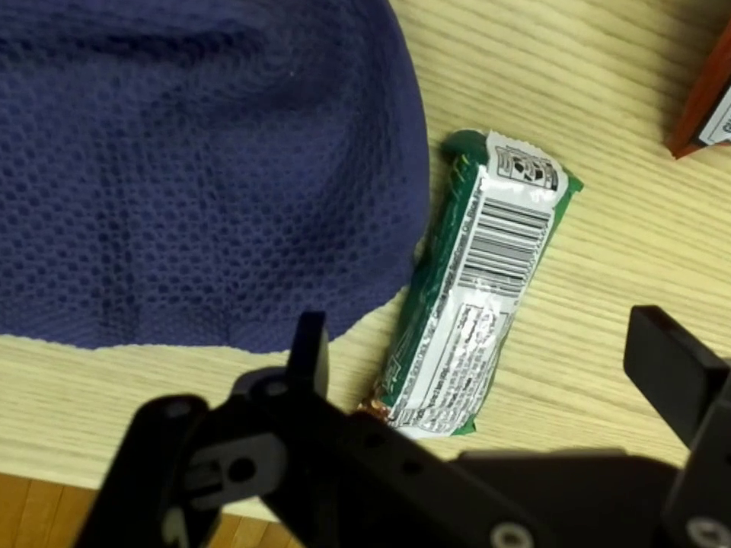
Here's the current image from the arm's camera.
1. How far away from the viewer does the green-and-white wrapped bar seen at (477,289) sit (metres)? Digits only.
0.194
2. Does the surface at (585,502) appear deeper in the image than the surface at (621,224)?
nope
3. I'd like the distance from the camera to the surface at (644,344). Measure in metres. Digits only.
0.145
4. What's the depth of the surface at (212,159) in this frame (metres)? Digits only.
0.188
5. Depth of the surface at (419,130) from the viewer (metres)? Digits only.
0.172
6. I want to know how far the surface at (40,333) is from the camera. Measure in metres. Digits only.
0.202
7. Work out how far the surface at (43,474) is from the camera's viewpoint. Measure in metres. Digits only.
0.232
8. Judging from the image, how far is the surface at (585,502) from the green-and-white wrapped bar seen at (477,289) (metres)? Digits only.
0.114
